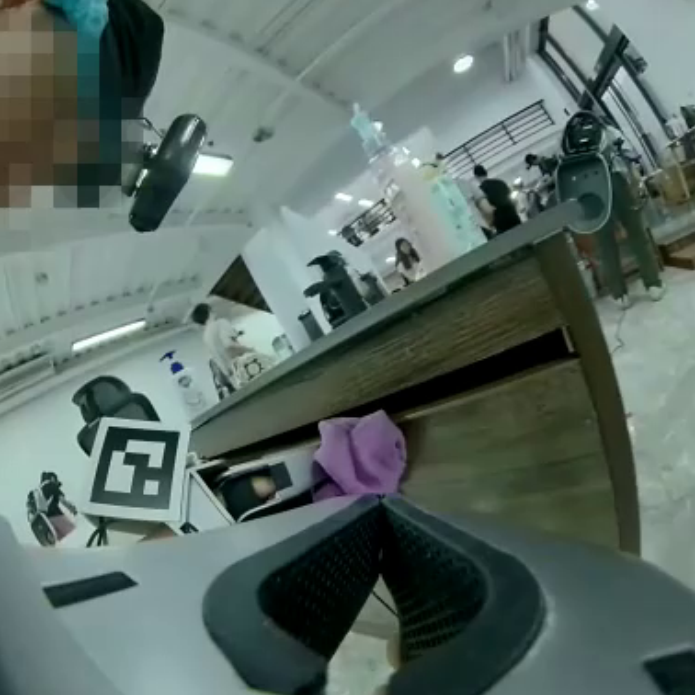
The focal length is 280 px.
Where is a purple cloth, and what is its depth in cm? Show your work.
Position in the image: (361, 456)
Edge pixels: (315, 459), (405, 450)
Size in pixels = √((405 − 315)² + (459 − 450)²) = 90 px
Physical size ≈ 7.2 cm
Distance from the camera = focal length × physical size ÷ size in pixels = 280 × 7.2 ÷ 90 = 22.4 cm
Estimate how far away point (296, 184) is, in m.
3.068
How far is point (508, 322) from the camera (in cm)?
16.4
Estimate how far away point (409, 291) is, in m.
0.175
